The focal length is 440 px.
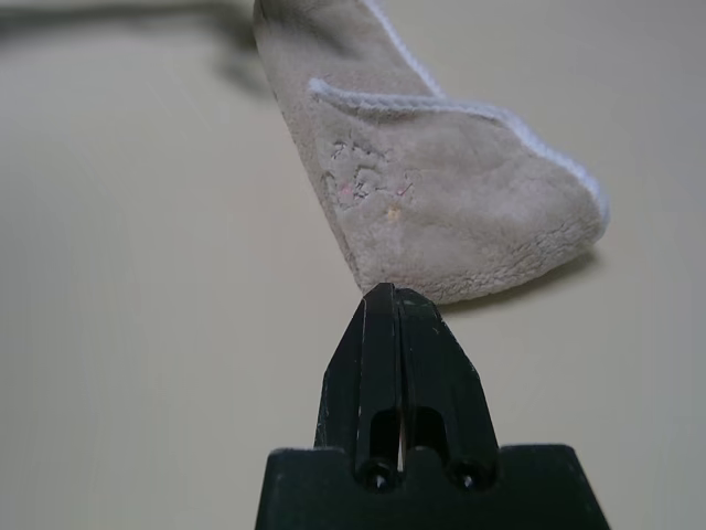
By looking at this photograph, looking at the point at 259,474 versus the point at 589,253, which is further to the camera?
the point at 589,253

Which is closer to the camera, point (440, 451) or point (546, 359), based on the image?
point (440, 451)

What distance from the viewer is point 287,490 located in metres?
0.060

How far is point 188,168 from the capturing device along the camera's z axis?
262 mm

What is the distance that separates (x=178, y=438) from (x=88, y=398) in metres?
0.040

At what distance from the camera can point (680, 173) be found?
0.335 metres

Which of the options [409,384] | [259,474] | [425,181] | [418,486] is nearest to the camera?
[418,486]

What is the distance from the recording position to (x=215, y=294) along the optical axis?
209 mm

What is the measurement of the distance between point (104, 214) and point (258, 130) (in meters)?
0.115

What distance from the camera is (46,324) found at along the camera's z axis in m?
0.188

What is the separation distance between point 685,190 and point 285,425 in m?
0.338

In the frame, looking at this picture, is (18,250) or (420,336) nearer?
(420,336)

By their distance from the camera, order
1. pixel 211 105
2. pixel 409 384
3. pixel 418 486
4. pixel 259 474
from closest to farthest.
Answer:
pixel 418 486, pixel 409 384, pixel 259 474, pixel 211 105

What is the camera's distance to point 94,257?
21.3cm

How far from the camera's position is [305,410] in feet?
0.592

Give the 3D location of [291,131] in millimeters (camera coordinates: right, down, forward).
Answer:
(-35, -86, 276)

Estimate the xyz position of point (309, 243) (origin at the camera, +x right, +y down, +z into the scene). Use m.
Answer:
(-0.021, -0.013, 0.237)

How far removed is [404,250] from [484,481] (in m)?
0.143

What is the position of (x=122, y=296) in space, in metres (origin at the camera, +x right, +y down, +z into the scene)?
(-0.105, 0.014, 0.201)

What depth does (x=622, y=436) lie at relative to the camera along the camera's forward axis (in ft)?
0.631

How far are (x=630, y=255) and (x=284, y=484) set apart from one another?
281 mm

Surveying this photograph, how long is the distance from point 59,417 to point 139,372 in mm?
32

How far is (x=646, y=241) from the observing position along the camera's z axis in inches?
10.99
